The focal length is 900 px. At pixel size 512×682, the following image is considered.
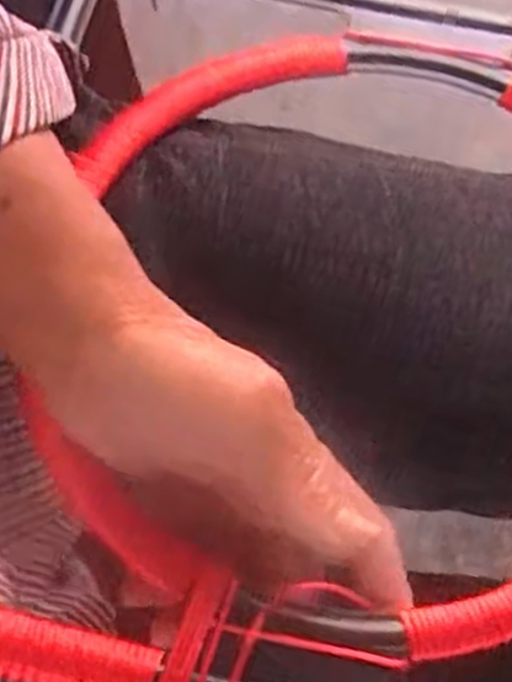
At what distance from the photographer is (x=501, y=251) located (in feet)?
1.220

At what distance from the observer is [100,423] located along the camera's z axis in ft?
1.022

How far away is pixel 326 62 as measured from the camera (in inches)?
16.52

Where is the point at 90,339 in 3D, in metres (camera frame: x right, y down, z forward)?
(-0.053, 0.001, 0.297)

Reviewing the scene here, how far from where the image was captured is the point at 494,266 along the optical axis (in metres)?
0.371

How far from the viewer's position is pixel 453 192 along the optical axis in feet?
1.248

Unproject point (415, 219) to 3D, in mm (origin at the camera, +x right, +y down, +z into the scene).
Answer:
(65, -47, 374)

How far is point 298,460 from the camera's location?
27.3 cm

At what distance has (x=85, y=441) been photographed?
0.323m

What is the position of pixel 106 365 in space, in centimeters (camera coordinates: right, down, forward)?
(-4.8, 0.9, 29.6)

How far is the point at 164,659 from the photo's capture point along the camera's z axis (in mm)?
294

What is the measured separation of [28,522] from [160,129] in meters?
0.176

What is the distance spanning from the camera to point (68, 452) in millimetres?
329
